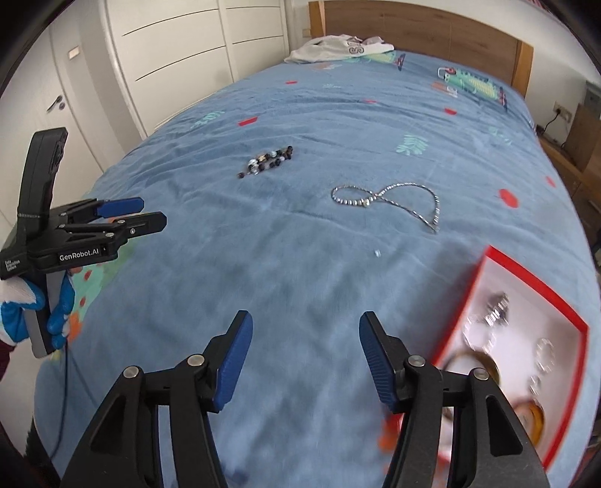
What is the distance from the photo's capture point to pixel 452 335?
15.5cm

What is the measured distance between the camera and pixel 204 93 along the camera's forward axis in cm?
104.8

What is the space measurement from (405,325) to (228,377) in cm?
16.4

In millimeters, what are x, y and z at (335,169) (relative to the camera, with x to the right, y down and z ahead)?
(43, -124, 316)

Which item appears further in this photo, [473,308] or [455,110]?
[455,110]

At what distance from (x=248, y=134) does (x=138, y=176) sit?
0.273 metres

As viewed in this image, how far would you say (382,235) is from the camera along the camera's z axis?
0.243 metres

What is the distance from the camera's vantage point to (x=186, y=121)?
0.568m

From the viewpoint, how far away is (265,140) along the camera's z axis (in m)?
0.379

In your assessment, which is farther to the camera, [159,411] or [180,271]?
[180,271]

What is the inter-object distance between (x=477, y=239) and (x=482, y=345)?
13.5cm

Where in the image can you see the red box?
(571,319)

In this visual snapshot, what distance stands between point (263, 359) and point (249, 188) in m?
0.227

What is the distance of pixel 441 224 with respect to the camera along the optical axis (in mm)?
248

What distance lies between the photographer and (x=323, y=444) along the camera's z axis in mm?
139

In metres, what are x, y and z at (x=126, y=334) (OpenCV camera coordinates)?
(-0.220, 0.096, 0.209)

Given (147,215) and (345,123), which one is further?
(345,123)

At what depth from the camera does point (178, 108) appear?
0.958m
